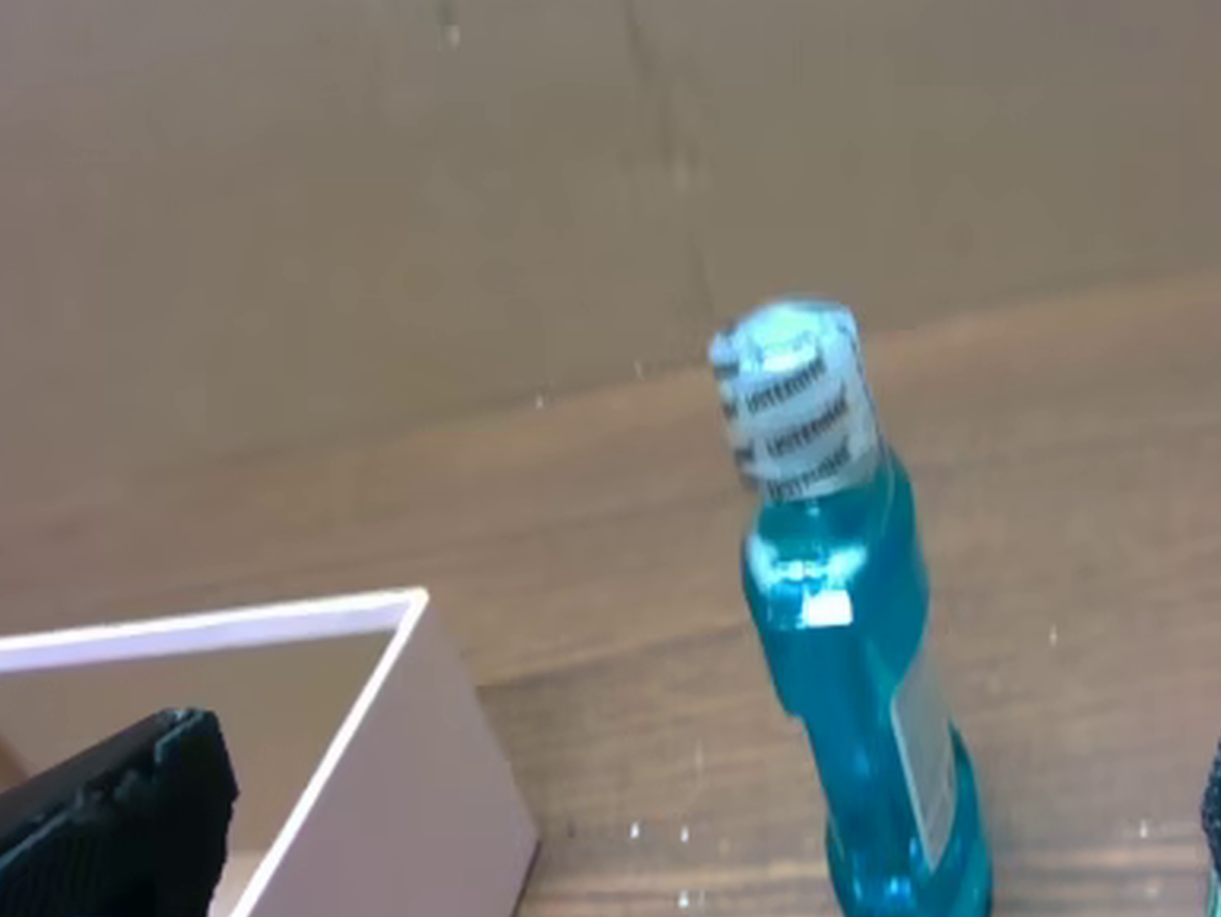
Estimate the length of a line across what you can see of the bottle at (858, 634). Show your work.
Actual size ≈ 3.6 cm
Edges: (764, 655), (929, 619)
Size in the image = √((929 − 764)² + (655 − 619)²) = 169 px
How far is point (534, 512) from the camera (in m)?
0.53
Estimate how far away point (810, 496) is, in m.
0.21
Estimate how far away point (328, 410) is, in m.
0.69
